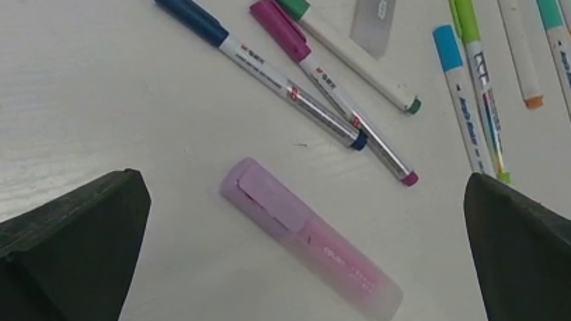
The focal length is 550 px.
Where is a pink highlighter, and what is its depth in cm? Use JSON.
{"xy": [250, 187], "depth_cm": 27.2}
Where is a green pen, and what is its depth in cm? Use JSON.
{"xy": [459, 0], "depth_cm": 38.3}
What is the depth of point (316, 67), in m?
0.313
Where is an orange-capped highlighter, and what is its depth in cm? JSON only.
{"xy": [375, 10], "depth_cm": 33.8}
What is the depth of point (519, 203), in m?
0.114
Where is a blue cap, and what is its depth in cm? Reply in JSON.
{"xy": [176, 3], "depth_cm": 28.4}
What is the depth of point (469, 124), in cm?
36.0
